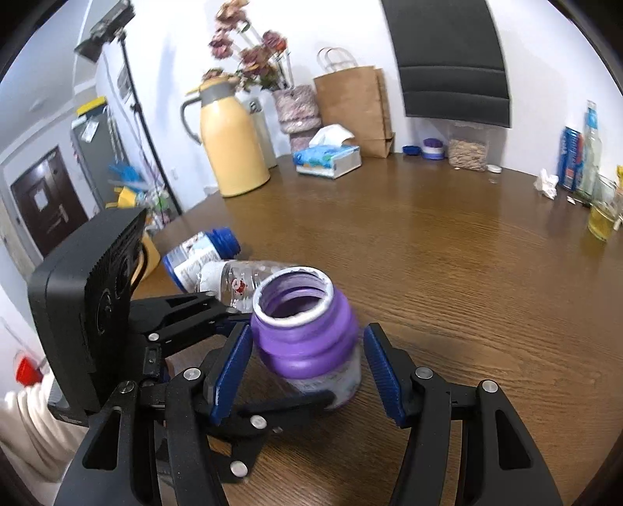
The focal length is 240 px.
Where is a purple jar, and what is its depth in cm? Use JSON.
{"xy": [303, 322], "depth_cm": 10.7}
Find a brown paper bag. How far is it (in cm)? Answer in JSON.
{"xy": [351, 97], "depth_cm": 51.9}
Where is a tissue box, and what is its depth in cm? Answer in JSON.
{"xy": [331, 162], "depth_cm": 47.7}
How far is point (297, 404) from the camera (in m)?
0.110
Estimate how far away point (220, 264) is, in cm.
21.7
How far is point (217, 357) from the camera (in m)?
0.089
